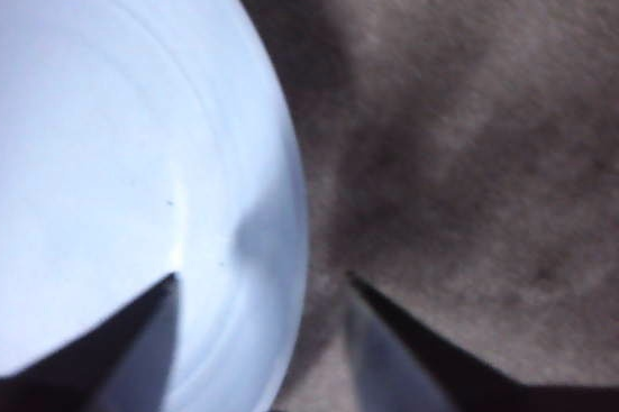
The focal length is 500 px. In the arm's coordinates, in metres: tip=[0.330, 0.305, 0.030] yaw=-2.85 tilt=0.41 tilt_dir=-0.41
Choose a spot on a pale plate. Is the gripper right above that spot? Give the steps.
Pale plate: at (100, 146)
Where the gripper would land: (268, 284)
Offset right in the image: about -0.058 m
Offset up in the image: about 0.034 m
Image right, in the arm's axes = (cos(yaw), sin(yaw)) = (cos(-2.85), sin(-2.85)) = (-0.958, -0.287)
Image up, in the arm's axes = (-sin(yaw), cos(yaw)) = (0.287, -0.958)
Move = offset right * image right + offset up * image up = -0.058 * (-0.958, -0.287) + 0.034 * (0.287, -0.958) = (0.065, -0.016) m
Goal = tip + move = (0.330, 0.305) + (0.065, -0.016) = (0.395, 0.289) m
Distance to move = sqrt(0.065^2 + (-0.016)^2) = 0.067 m
Lined up (within 0.02 m)? 0.067 >= 0.02, so no
